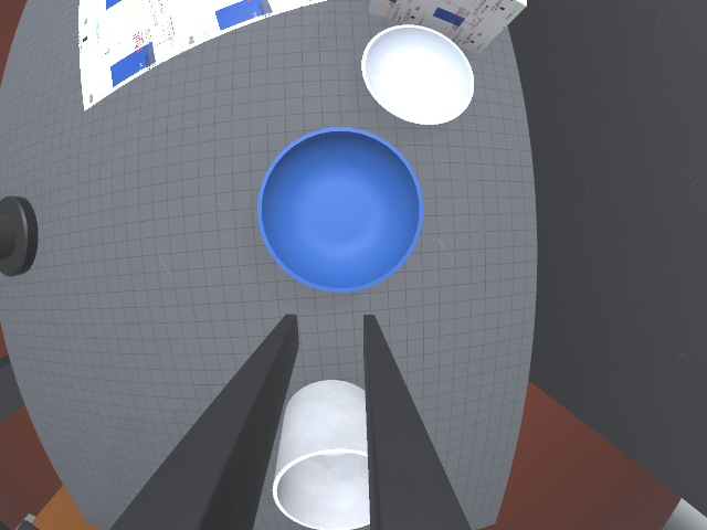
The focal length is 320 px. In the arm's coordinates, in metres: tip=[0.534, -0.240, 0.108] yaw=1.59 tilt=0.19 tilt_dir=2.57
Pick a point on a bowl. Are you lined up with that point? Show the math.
Bowl: pixel (340, 209)
Where the gripper would land: (325, 284)
Error right in the image ≈ 0.013 m
Error up in the image ≈ 0.056 m
Image right, in the arm's axes = (cos(yaw), sin(yaw)) = (cos(1.59), sin(1.59)) = (-0.019, 1.000)
Image up, in the arm's axes = (-sin(yaw), cos(yaw)) = (-1.000, -0.019)
Move = error right × image right + error up × image up = 0.013 × (-0.019, 1.000) + 0.056 × (-1.000, -0.019) = (-0.056, 0.012) m
Target = tip + move = (0.534, -0.240) + (-0.056, 0.012) = (0.478, -0.228) m
Distance to move = √((-0.056)² + 0.012²) = 0.057 m
Lined up (within 0.02 m)? 0.057 ≥ 0.02, so no
